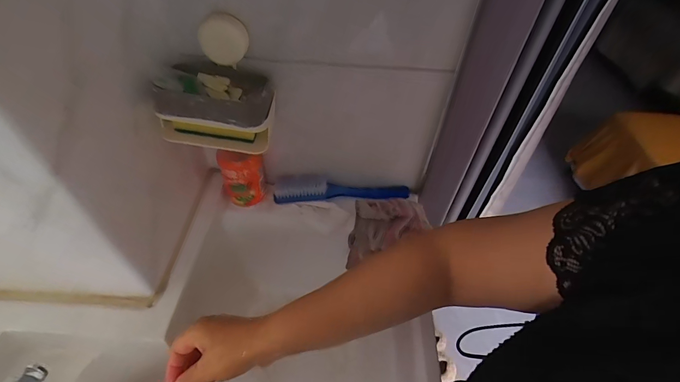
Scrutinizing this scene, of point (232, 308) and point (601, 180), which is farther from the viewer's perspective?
point (601, 180)

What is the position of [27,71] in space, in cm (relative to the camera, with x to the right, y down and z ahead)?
(-22.3, -8.5, 23.8)

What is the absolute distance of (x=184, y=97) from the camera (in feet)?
1.190

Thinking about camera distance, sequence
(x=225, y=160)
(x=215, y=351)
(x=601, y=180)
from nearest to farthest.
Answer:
(x=215, y=351) → (x=225, y=160) → (x=601, y=180)

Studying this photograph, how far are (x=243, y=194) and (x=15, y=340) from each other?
327mm

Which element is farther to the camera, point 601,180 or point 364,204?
point 601,180

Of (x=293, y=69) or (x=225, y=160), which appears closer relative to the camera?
(x=293, y=69)

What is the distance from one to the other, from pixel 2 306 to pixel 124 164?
0.876ft

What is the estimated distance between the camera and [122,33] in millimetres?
339

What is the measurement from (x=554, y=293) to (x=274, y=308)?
1.819 ft

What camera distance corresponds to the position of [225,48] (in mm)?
409

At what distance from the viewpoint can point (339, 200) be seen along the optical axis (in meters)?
0.573

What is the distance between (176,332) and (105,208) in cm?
38.1

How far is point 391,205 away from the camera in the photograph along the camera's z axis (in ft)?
1.733

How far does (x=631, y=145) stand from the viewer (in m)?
1.578

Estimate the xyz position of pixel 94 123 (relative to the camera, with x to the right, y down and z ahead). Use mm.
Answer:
(-227, -62, 308)

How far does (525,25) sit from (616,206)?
0.919 ft

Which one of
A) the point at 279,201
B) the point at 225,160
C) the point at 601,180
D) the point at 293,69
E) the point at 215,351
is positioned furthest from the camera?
the point at 601,180

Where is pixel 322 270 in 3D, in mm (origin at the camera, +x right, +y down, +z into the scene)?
(-35, 159, 664)

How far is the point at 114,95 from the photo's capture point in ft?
1.064

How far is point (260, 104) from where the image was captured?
377mm

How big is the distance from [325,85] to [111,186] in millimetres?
289

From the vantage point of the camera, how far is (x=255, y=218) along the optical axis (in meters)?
0.575
